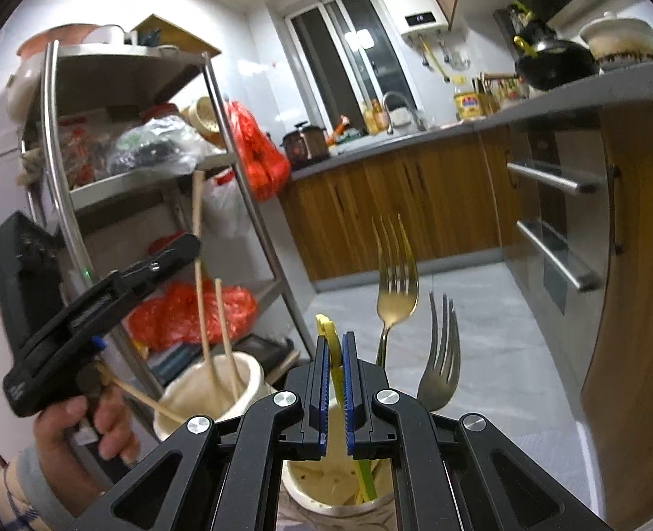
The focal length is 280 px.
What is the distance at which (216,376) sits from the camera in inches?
7.14

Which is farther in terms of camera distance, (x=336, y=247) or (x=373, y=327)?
(x=336, y=247)

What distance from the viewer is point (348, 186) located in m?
1.495

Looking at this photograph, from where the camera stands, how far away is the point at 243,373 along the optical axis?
174 mm

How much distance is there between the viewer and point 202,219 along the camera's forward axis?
106.1 centimetres

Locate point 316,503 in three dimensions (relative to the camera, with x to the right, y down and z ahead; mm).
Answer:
(-6, 109, 94)

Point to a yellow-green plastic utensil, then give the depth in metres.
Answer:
[328, 339], 0.117 metres

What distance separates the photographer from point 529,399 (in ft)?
1.951

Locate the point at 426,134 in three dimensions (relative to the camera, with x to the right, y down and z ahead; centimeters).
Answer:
(49.7, -66.6, 123.8)

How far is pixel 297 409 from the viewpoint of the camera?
7.6 centimetres

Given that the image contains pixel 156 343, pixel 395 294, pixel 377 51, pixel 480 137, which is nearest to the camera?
pixel 395 294

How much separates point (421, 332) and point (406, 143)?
927 mm

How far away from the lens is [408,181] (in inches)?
54.39

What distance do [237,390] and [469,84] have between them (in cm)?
194.3

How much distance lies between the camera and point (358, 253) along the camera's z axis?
1.643 m

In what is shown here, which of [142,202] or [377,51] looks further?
[377,51]

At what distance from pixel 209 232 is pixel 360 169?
2.754 ft

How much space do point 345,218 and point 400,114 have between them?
0.862 m
